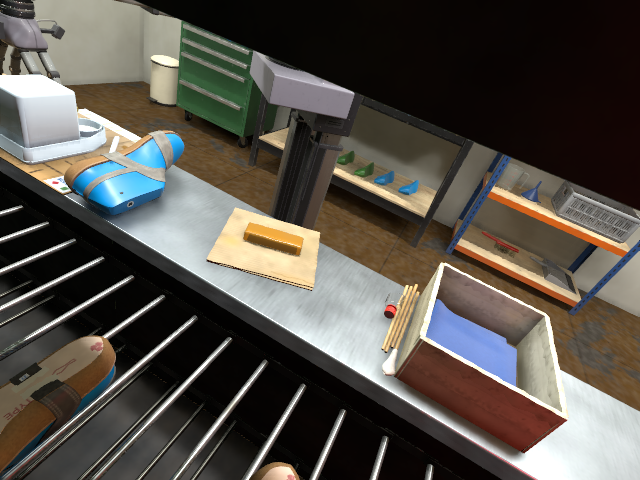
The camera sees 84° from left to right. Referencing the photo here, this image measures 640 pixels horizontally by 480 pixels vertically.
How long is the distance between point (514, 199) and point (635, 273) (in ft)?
3.701

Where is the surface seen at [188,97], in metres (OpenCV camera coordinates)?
(-1.065, -1.154, 2.850)

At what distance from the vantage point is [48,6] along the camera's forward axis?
8.414 ft

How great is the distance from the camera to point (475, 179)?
104.04 inches

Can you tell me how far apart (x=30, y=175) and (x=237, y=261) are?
0.405m

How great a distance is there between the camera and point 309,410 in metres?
0.610

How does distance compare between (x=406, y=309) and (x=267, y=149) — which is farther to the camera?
(x=267, y=149)

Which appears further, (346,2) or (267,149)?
(267,149)

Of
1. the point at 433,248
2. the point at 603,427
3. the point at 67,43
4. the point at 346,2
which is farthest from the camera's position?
the point at 67,43

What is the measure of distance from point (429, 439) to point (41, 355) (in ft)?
2.619

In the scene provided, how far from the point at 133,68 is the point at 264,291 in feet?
12.268

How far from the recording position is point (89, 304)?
55.0 centimetres

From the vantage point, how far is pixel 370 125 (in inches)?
110.25

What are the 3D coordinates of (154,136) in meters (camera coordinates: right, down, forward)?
(-0.323, -0.202, 0.686)

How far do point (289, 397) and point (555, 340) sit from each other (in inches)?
79.81

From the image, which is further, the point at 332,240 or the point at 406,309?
the point at 332,240

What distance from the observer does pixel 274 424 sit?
0.674m

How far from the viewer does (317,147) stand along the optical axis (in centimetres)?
130.1

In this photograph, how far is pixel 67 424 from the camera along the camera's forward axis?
1.352ft

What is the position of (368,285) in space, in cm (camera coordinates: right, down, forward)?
(9.1, 8.5, 65.7)

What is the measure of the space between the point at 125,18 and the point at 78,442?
361.1cm

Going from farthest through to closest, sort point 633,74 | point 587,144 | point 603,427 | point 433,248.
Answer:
1. point 433,248
2. point 603,427
3. point 587,144
4. point 633,74

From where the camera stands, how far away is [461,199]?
2.745m
